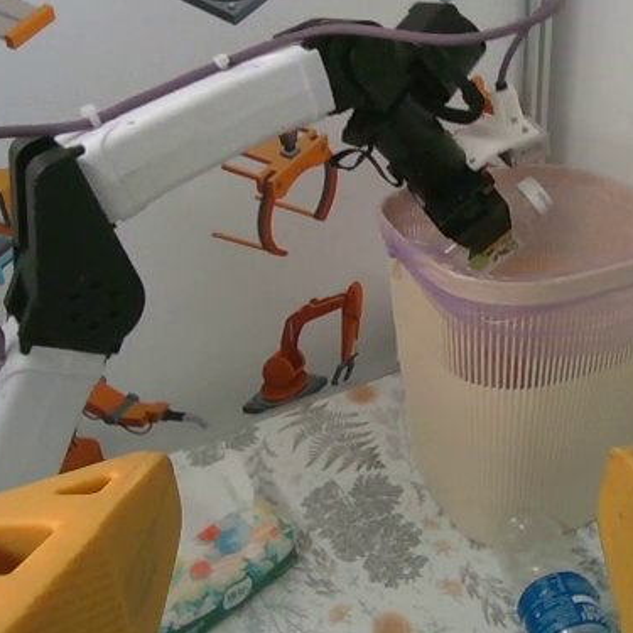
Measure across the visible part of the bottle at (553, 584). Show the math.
Real size ≈ 5.4 cm
Edges: (516, 597), (580, 575)
Apparent size = sqrt((580 - 516)^2 + (597 - 575)^2) = 68 px
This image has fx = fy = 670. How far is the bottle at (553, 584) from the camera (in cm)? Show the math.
Distance from the camera = focal length * real size / apparent size = 670 * 5.4 / 68 = 53.2 cm
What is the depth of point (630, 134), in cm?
87.1
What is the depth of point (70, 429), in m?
0.440
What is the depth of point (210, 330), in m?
0.836
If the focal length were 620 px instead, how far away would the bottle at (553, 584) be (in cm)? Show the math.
Distance from the camera = focal length * real size / apparent size = 620 * 5.4 / 68 = 49.2 cm
